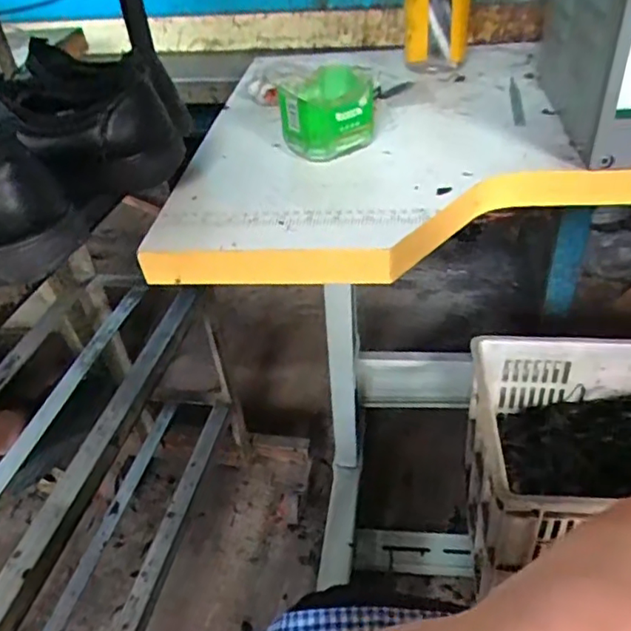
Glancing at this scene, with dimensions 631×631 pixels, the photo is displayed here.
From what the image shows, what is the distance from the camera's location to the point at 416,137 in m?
0.638

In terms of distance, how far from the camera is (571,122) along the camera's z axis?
62.4cm

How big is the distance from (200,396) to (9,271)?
24.75 inches

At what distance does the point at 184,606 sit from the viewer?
103.8 centimetres

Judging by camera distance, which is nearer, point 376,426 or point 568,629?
point 568,629

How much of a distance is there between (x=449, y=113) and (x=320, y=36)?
20.47 inches

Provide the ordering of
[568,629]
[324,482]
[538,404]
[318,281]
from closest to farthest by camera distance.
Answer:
[568,629] → [318,281] → [538,404] → [324,482]

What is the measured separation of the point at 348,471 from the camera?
1155 mm

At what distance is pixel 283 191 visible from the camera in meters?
0.574

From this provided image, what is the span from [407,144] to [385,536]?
29.32 inches

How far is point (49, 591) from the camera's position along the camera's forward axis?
1.060 m

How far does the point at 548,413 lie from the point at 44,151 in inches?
35.32

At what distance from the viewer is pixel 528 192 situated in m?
0.557

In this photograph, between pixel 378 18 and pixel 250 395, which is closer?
pixel 378 18

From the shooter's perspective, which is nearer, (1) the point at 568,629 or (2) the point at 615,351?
(1) the point at 568,629

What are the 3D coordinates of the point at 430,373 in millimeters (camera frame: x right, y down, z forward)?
(222, 112, 1112)

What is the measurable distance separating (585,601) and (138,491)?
1.118 meters

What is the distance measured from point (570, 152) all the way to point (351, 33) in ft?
2.356

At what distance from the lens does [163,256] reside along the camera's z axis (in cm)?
51.7

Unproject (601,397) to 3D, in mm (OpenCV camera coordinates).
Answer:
(521, 150, 1043)

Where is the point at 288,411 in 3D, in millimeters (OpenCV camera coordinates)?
(-68, 239, 1429)

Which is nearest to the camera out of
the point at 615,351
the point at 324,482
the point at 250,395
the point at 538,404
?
the point at 615,351

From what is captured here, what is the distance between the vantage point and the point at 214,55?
1.150 meters
